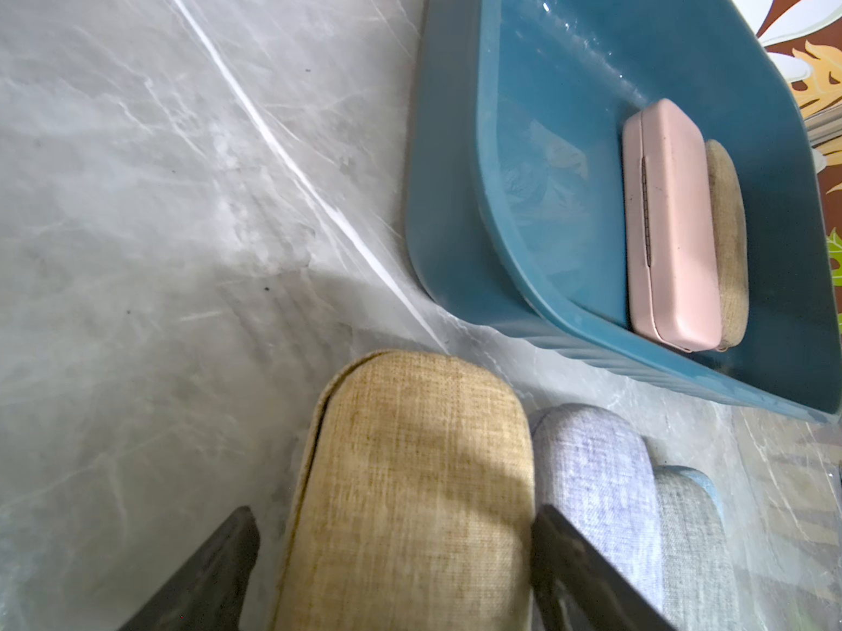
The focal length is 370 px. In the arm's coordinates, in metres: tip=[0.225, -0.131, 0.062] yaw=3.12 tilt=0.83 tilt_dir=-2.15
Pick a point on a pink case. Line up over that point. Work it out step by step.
Pink case: at (672, 263)
Going straight down, the gripper lands at: (323, 489)
Offset right in the image ≈ 0.215 m
Offset up in the image ≈ 0.113 m
Image right, in the arm's axes = (cos(yaw), sin(yaw)) = (cos(3.12), sin(3.12)) = (-1.000, 0.022)
Image up, in the arm's axes = (-sin(yaw), cos(yaw)) = (-0.022, -1.000)
Move = offset right × image right + offset up × image up = 0.215 × (-1.000, 0.022) + 0.113 × (-0.022, -1.000) = (-0.217, -0.108) m
New position = tip + move = (0.225, -0.131) + (-0.217, -0.108) = (0.008, -0.239) m
Distance to move = √((-0.217)² + (-0.108)²) = 0.242 m
Lined up to begin with (within 0.02 m)? 0.242 ≥ 0.02, so no
